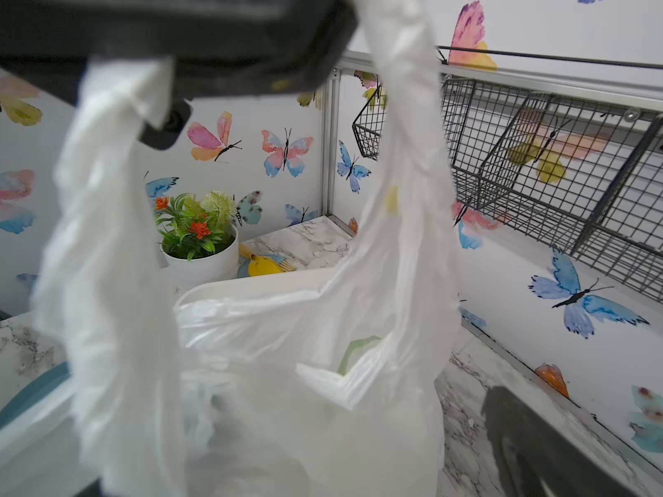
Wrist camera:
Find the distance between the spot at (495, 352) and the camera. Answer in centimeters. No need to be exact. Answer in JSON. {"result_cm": 50}
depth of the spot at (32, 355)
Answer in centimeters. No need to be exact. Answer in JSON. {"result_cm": 46}
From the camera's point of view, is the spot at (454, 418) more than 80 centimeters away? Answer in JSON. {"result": false}
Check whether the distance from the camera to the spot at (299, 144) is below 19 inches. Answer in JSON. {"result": false}
